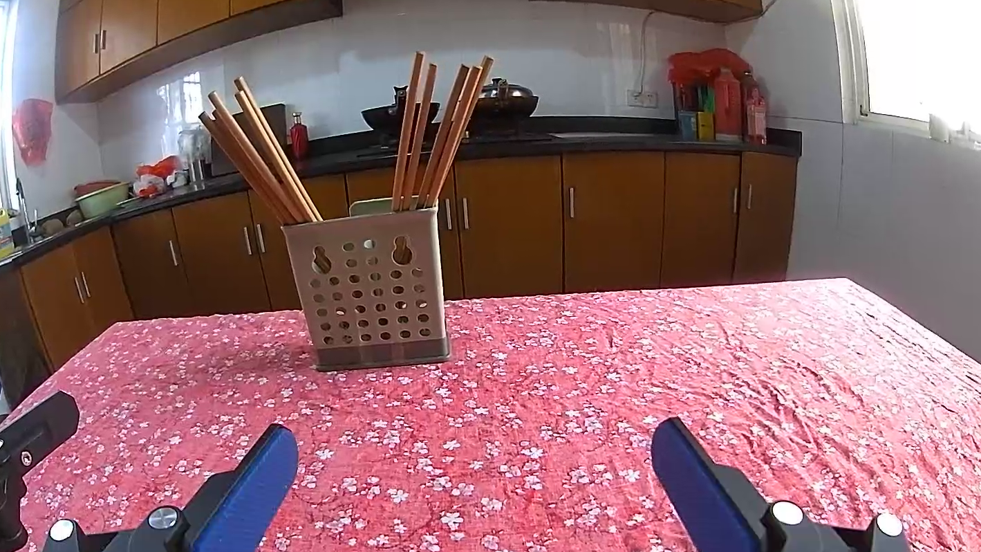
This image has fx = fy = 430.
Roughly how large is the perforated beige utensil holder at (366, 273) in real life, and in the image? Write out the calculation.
Real size ≈ 15.5 cm
Edge pixels: (358, 203), (374, 366)
Size in the image = √((374 - 358)² + (366 - 203)²) = 164 px
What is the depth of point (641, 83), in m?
1.845
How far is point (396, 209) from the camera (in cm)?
33.4
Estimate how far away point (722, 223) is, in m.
1.555
